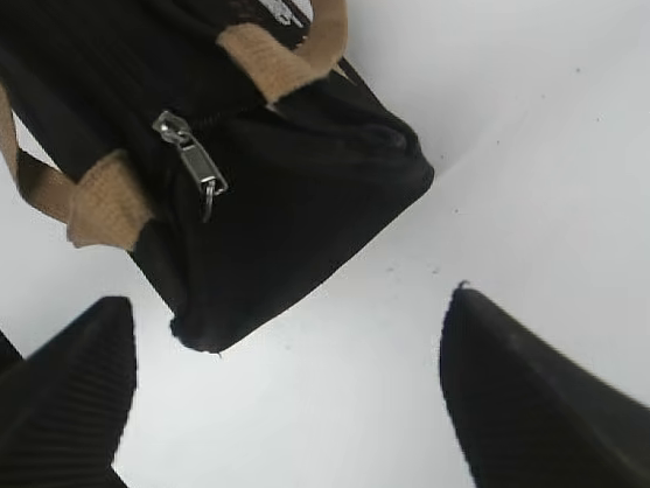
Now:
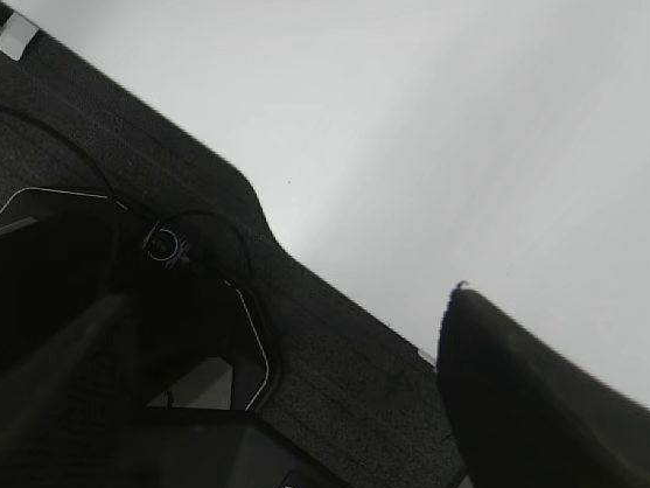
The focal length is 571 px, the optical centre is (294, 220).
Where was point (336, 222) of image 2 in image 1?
out of view
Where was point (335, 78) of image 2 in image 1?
[261, 475]
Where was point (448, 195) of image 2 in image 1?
out of view
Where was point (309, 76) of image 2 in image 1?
[238, 466]
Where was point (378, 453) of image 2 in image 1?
out of view
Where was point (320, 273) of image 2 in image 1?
out of view
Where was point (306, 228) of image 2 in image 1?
out of view
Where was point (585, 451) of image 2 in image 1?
on the gripper
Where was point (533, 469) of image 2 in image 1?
on the gripper
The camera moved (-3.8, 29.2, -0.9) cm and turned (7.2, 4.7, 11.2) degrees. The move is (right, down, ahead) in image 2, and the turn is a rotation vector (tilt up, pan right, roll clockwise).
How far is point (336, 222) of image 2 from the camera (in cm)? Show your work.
In image 1: out of view, so can't triangulate
Depth: about 33.3 cm
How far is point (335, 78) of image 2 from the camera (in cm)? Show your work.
In image 1: (261, 475)
Lens distortion: small
With the camera's turn undone = (261, 475) rotated by (-7.2, -4.7, -11.2) degrees = (271, 574)
Disparity in y = 574 - 78 = 496 px
Pixels from centre = 574 - 220 = 354 px
Depth = (focal length * move down - pixels from centre * move ahead) / disparity = (571 * 29.2 - 354 * (-0.9)) / 496 = (16673.2 - (-318.6)) / 496 = 16991.8 / 496 = 34.3 cm
